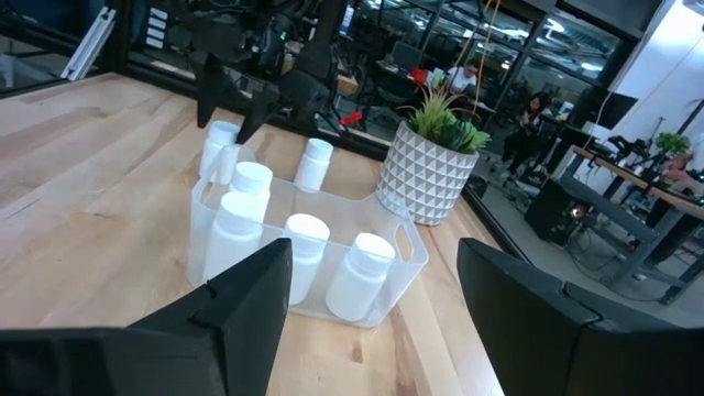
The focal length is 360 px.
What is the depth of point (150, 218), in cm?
34.6
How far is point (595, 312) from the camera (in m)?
0.07
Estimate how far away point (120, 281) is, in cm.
27.1
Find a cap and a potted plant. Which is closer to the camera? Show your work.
Cap: pixel (253, 176), depth ≈ 28.1 cm
Potted plant: pixel (433, 154), depth ≈ 50.8 cm
Depths: 28.1 < 50.8
Closer to the camera: cap
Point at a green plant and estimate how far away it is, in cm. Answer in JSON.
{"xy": [673, 143], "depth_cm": 266.0}
